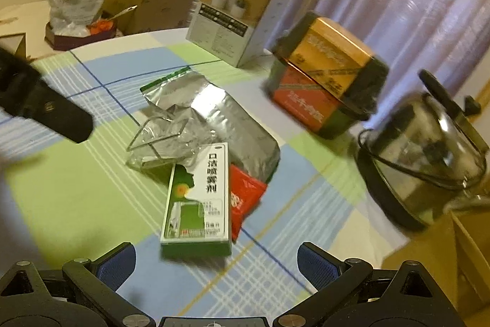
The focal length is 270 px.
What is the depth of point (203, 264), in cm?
23.2
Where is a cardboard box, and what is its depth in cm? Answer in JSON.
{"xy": [242, 4], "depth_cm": 39.6}
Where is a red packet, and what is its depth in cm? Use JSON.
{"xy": [246, 190], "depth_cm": 27.9}
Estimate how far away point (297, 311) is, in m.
0.06
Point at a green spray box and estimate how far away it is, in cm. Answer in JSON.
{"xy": [195, 229], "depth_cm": 20.7}
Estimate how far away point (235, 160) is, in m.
0.29
